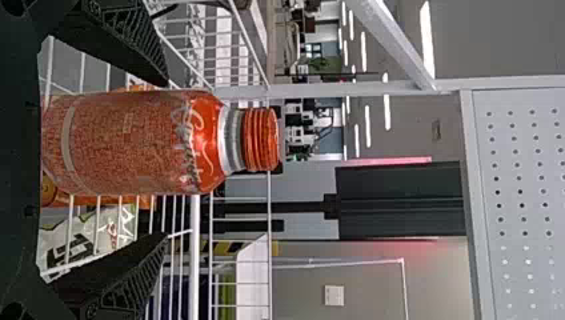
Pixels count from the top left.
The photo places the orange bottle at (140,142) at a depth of 0.15 metres.
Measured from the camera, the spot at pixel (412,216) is 1.23 metres away.
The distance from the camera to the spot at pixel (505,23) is 2.25 metres.
